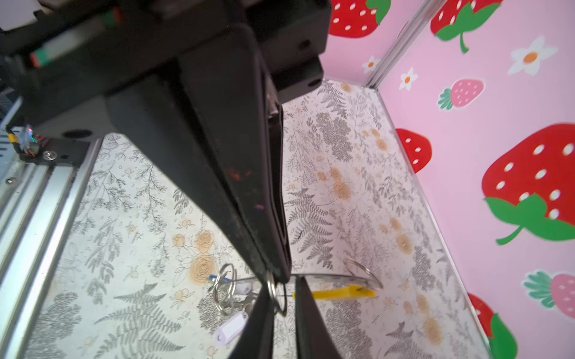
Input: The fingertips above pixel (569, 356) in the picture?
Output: Yes.
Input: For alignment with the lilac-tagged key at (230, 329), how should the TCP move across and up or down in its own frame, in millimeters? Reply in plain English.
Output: To line the gripper up with the lilac-tagged key at (230, 329) in its own frame, it should move 74 millimeters to the left and 224 millimeters down.
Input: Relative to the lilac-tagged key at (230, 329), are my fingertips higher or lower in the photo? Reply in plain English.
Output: In the photo, the fingertips appear higher than the lilac-tagged key at (230, 329).
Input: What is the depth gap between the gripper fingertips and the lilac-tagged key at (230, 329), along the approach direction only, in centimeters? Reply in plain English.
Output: The gripper's remaining advance to be level with the lilac-tagged key at (230, 329) is 10 centimeters.
